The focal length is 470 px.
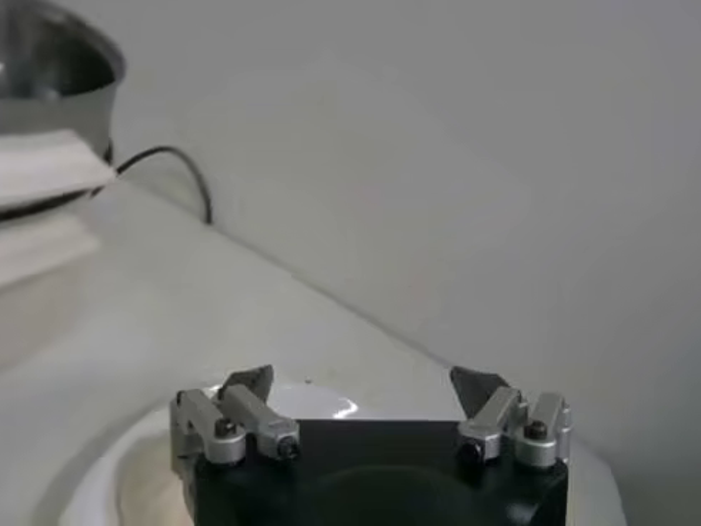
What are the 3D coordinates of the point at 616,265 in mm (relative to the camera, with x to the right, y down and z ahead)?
(271, 2, 486)

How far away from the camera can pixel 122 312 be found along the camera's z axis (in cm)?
43.1

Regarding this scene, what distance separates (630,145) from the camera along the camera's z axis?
0.438 m

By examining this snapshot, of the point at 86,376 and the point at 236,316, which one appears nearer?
the point at 86,376

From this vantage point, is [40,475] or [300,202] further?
[300,202]

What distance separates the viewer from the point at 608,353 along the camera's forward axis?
530 millimetres

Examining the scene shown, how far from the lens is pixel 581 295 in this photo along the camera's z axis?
1.679 feet

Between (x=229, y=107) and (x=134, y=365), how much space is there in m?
0.315

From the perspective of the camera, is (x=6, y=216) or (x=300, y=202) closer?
(x=6, y=216)

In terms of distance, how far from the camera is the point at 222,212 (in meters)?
0.614

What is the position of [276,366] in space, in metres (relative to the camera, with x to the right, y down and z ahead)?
(-0.073, 0.102, 0.463)

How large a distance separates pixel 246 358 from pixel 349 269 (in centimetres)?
18.8

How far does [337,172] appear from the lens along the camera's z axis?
545 mm

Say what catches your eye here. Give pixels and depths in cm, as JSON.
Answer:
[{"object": "plate", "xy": [110, 455], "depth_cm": 30.7}]

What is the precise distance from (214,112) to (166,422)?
369 millimetres

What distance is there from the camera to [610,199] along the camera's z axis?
1.519 ft

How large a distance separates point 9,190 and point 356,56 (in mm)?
367

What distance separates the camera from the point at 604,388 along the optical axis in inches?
21.64
